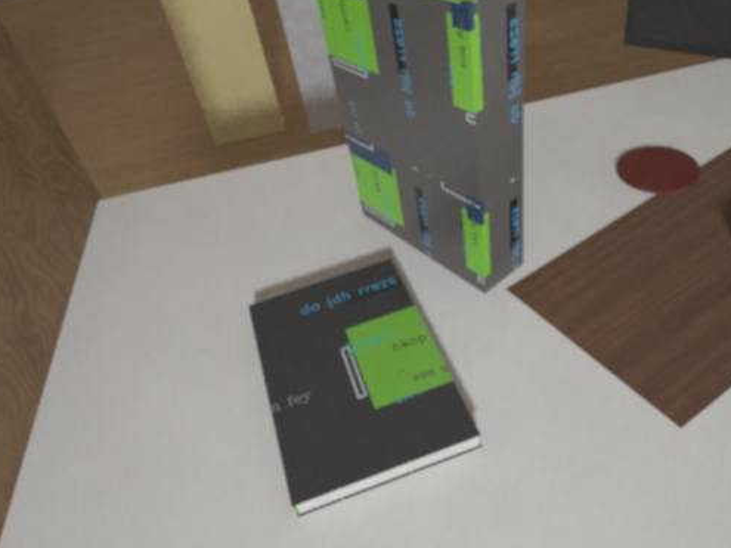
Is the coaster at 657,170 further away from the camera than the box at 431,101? yes
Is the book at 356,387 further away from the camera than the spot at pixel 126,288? no
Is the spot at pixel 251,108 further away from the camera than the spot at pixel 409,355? yes
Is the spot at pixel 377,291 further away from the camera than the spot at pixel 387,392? yes
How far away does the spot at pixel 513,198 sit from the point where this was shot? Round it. 57 cm
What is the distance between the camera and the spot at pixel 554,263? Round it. 63 cm
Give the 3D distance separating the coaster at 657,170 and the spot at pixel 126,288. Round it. 62 cm
